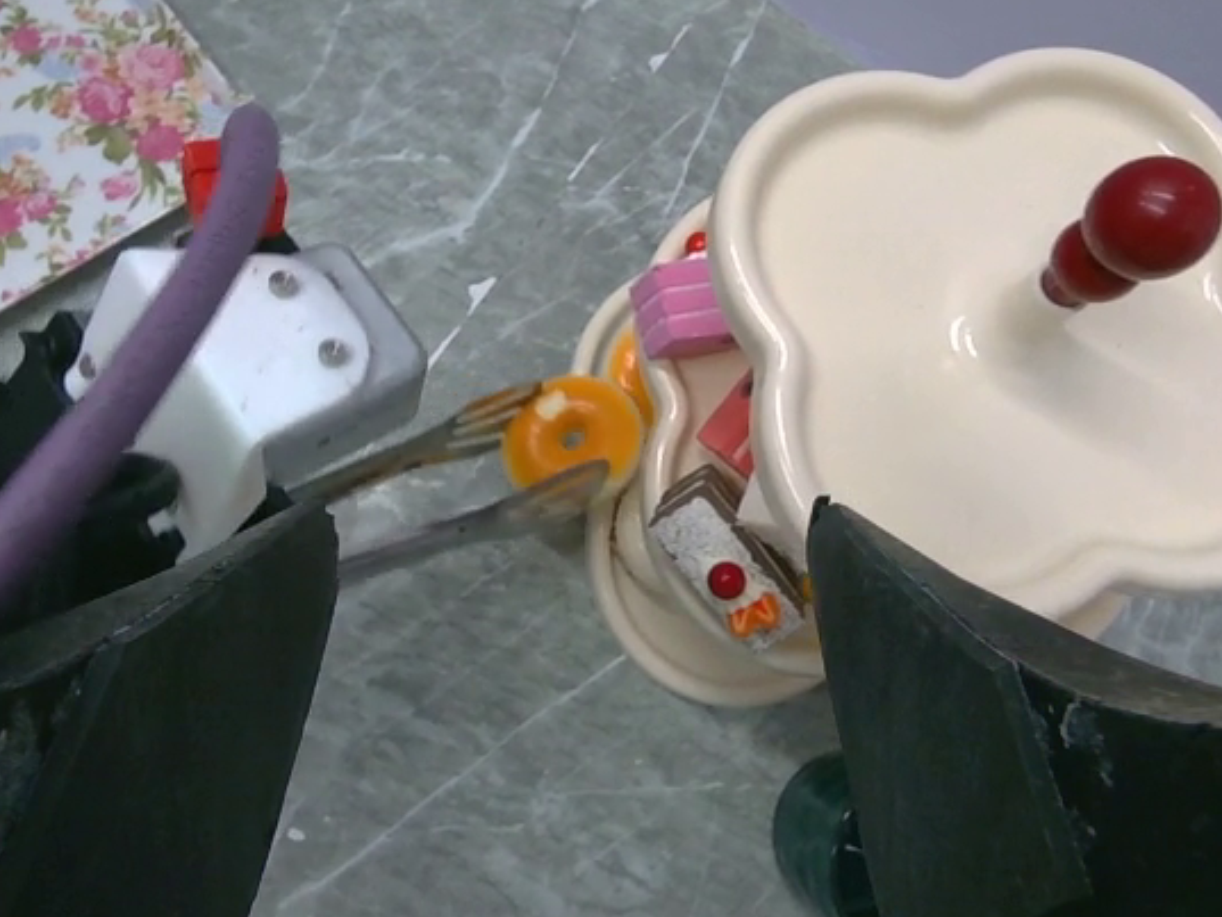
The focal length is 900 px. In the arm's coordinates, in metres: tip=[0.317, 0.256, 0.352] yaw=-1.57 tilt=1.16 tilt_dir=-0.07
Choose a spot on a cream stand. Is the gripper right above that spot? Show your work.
Cream stand: pixel (972, 301)
Going straight down, the gripper lands at: (493, 620)
Offset right in the picture ≈ 0.138 m
Offset up in the picture ≈ 0.087 m
Picture right, in the arm's axes = (cos(yaw), sin(yaw)) = (cos(-1.57), sin(-1.57)) = (0.001, -1.000)
Picture up, in the arm's axes = (-sin(yaw), cos(yaw)) = (1.000, 0.001)
Move = offset right * picture right + offset up * picture up = 0.138 * (0.001, -1.000) + 0.087 * (1.000, 0.001) = (0.087, -0.138) m
New position = tip + move = (0.317, 0.256) + (0.087, -0.138) = (0.404, 0.118) m
Distance to move = sqrt(0.087^2 + (-0.138)^2) = 0.163 m
Lined up (within 0.02 m)? 0.163 >= 0.02, so no
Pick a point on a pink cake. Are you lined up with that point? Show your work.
Pink cake: pixel (681, 301)
Going straight down, the gripper lands at: (493, 620)
Offset right in the picture ≈ 0.063 m
Offset up in the picture ≈ 0.114 m
Picture right, in the arm's axes = (cos(yaw), sin(yaw)) = (cos(-1.57), sin(-1.57)) = (0.001, -1.000)
Picture up, in the arm's axes = (-sin(yaw), cos(yaw)) = (1.000, 0.001)
Move = offset right * picture right + offset up * picture up = 0.063 * (0.001, -1.000) + 0.114 * (1.000, 0.001) = (0.114, -0.063) m
New position = tip + move = (0.317, 0.256) + (0.114, -0.063) = (0.431, 0.193) m
Distance to move = sqrt(0.114^2 + (-0.063)^2) = 0.130 m
Lined up (within 0.02 m)? 0.130 >= 0.02, so no
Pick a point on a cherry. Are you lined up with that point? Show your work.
Cherry: pixel (727, 583)
Going straight down, the gripper lands at: (493, 620)
Offset right in the picture ≈ 0.077 m
Offset up in the picture ≈ 0.005 m
Picture right, in the arm's axes = (cos(yaw), sin(yaw)) = (cos(-1.57), sin(-1.57)) = (0.001, -1.000)
Picture up, in the arm's axes = (-sin(yaw), cos(yaw)) = (1.000, 0.001)
Move = offset right * picture right + offset up * picture up = 0.077 * (0.001, -1.000) + 0.005 * (1.000, 0.001) = (0.005, -0.077) m
New position = tip + move = (0.317, 0.256) + (0.005, -0.077) = (0.322, 0.179) m
Distance to move = sqrt(0.005^2 + (-0.077)^2) = 0.077 m
Lined up (within 0.02 m)? 0.077 >= 0.02, so no
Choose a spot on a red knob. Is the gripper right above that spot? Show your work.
Red knob: pixel (1143, 221)
Going straight down, the gripper lands at: (493, 620)
Offset right in the picture ≈ 0.137 m
Offset up in the picture ≈ 0.077 m
Picture right, in the arm's axes = (cos(yaw), sin(yaw)) = (cos(-1.57), sin(-1.57)) = (0.001, -1.000)
Picture up, in the arm's axes = (-sin(yaw), cos(yaw)) = (1.000, 0.001)
Move = offset right * picture right + offset up * picture up = 0.137 * (0.001, -1.000) + 0.077 * (1.000, 0.001) = (0.077, -0.137) m
New position = tip + move = (0.317, 0.256) + (0.077, -0.137) = (0.394, 0.119) m
Distance to move = sqrt(0.077^2 + (-0.137)^2) = 0.157 m
Lined up (within 0.02 m)? 0.157 >= 0.02, so no
